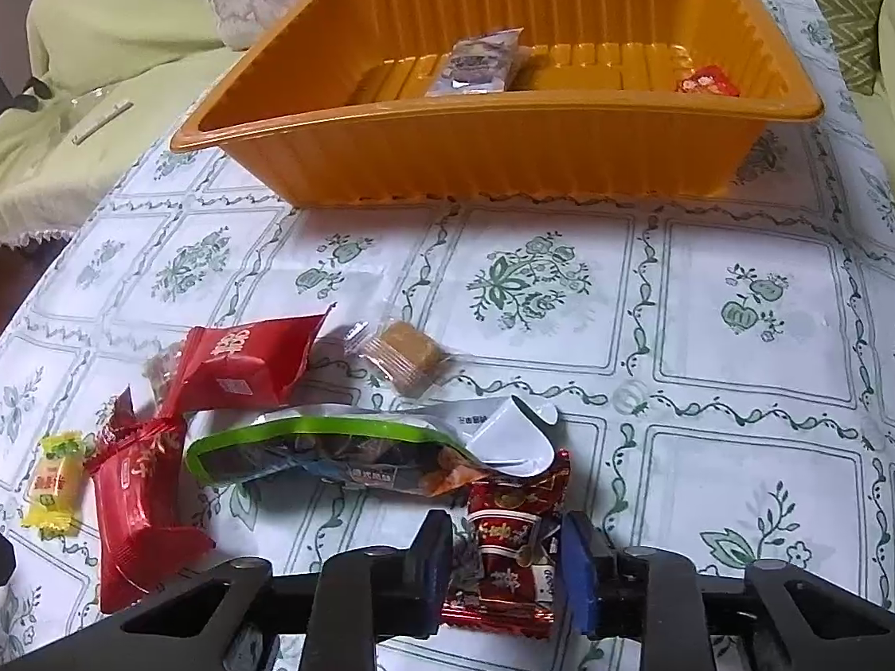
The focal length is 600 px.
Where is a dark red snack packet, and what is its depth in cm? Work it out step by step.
Location: (513, 516)
Opposite edges: (496, 631), (516, 479)
Apparent span = sqrt((516 - 496)**2 + (631 - 479)**2) = 153 px
Real span ~ 3.7 cm
Depth = focal length * real span / apparent span = 600 * 3.7 / 153 = 14.5 cm
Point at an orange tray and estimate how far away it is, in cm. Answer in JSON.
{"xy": [292, 96], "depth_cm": 29.5}
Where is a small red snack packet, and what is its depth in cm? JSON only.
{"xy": [244, 366], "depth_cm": 19.3}
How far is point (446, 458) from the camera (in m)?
0.155
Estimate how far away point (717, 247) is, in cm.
22.9
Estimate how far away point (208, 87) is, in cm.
123.9
